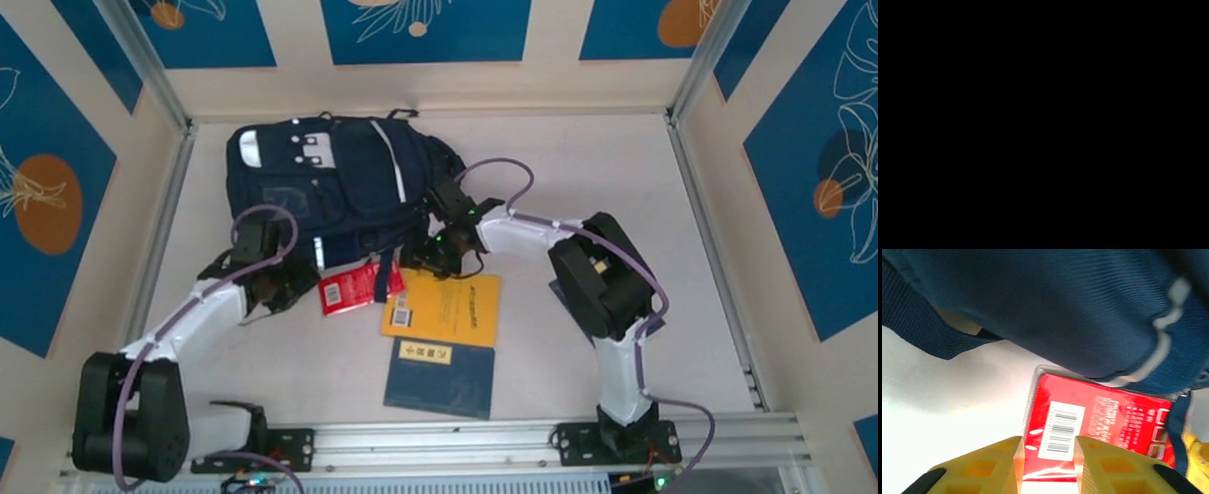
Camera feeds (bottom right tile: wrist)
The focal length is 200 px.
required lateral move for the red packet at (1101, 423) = right
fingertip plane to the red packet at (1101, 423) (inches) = 2.1
